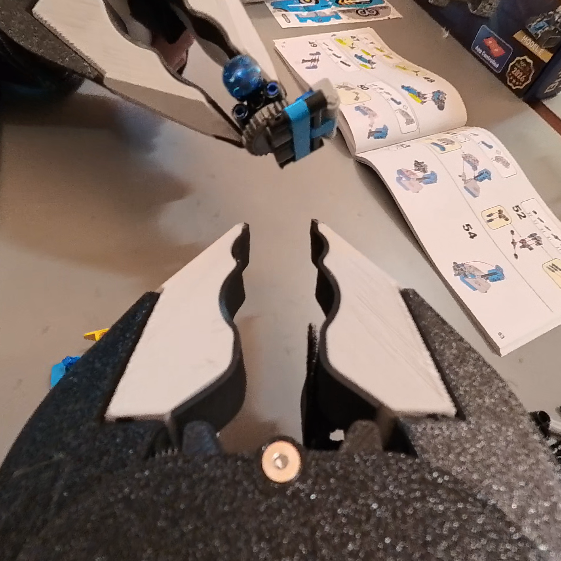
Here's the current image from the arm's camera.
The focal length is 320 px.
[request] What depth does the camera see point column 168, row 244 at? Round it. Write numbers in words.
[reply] twenty-two centimetres
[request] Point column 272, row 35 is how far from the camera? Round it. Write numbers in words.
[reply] thirty-four centimetres
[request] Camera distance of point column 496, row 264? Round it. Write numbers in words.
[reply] twenty-three centimetres
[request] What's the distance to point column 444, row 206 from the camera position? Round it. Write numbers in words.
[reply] twenty-four centimetres
